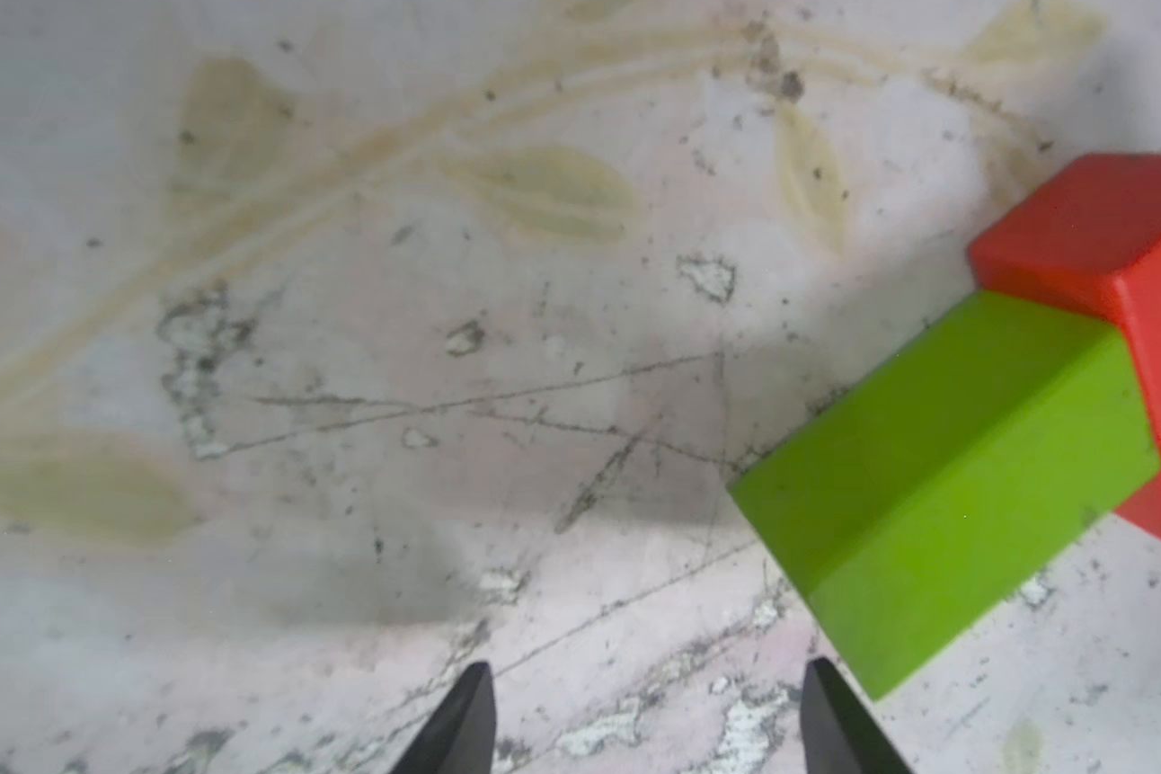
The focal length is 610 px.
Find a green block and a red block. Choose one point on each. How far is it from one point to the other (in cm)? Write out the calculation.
Green block: at (945, 478), depth ≈ 8.8 cm
Red block: at (1143, 243), depth ≈ 8.7 cm
Difference in the image plane ≈ 4.2 cm
Depth difference = 8.8 − 8.7 = 0.1 cm
Distance = √(difference in the image plane² + depth difference²) = √(4.2² + 0.1²) = 4.2 cm
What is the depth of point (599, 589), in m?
0.113
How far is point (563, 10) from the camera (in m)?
0.086
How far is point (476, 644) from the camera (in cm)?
10.9
